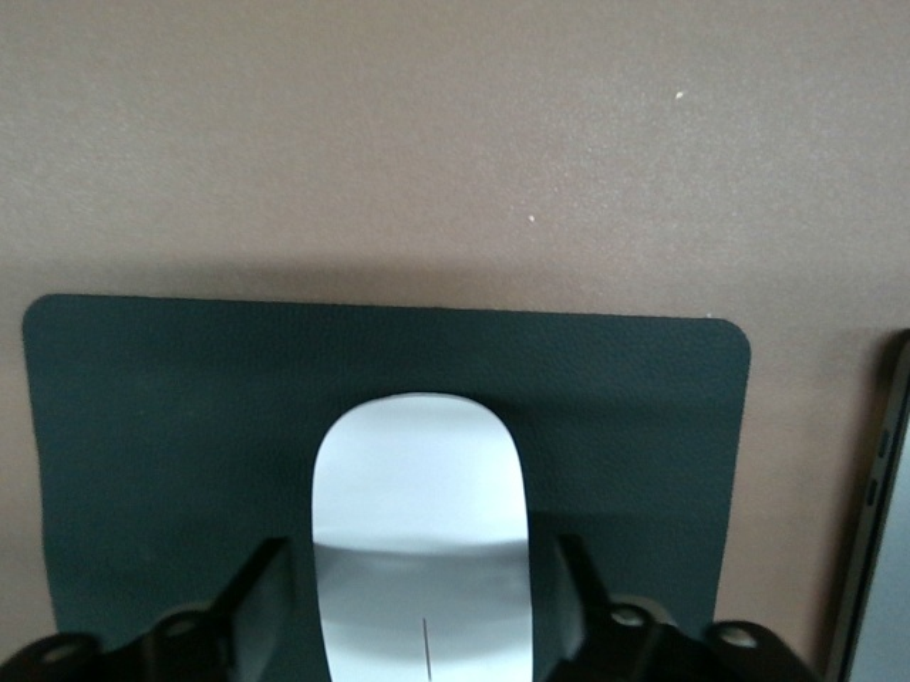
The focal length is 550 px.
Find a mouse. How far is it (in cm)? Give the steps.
Position in the image: (420, 527)
Edges: (315, 544), (528, 535)
Apparent size = √((528 − 315)² + (544 − 535)²) = 213 px
True size ≈ 5.7 cm
Distance = focal length × true size ÷ apparent size = 550 × 5.7 ÷ 213 = 14.7 cm
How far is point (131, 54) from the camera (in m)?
0.138
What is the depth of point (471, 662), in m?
0.151
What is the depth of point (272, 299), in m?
0.150
